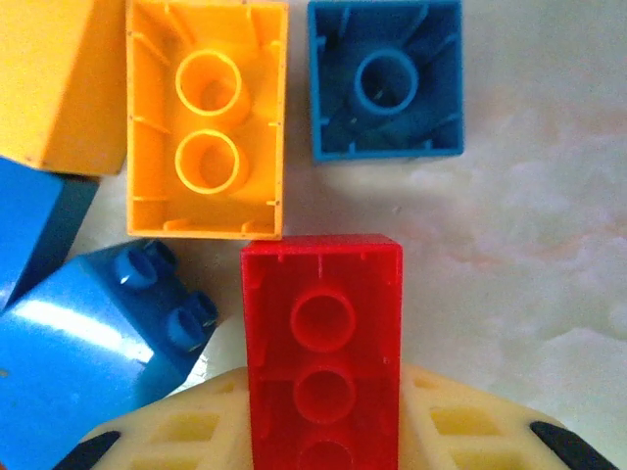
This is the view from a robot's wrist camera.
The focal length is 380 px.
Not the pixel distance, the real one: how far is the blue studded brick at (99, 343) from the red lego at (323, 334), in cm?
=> 4.4 cm
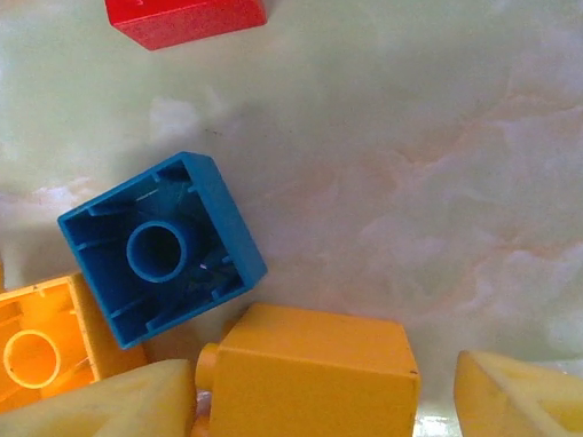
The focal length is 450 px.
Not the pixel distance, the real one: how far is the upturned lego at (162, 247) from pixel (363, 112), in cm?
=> 5.8 cm
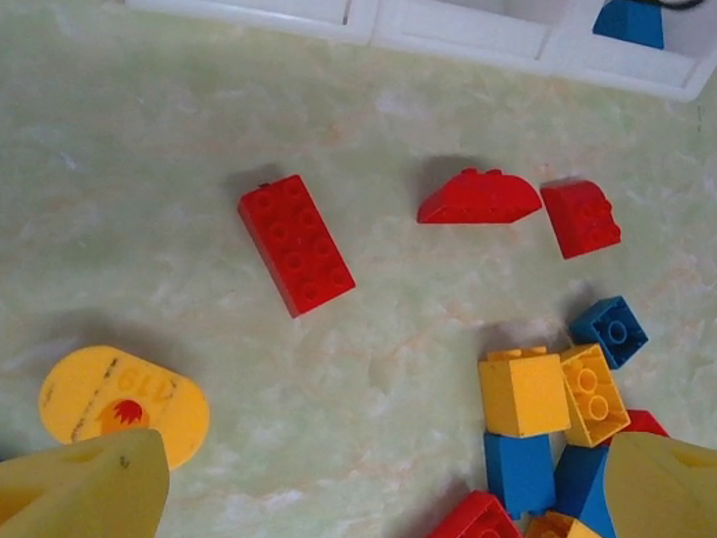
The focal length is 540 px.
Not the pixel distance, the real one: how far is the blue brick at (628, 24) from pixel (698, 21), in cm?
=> 5.0 cm
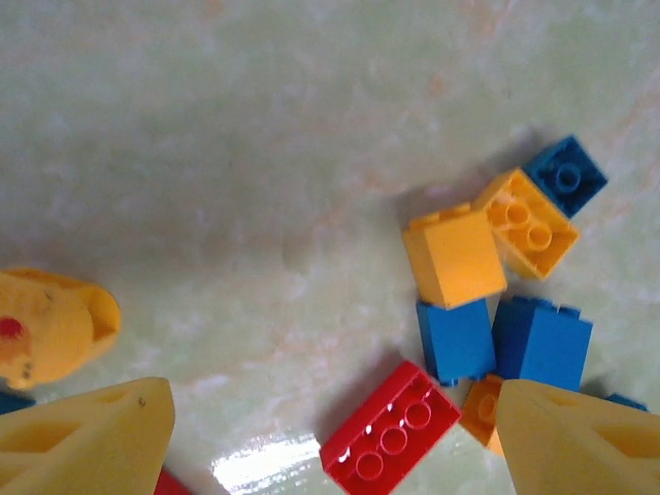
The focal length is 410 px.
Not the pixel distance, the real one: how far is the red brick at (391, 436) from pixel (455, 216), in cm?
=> 10.9 cm
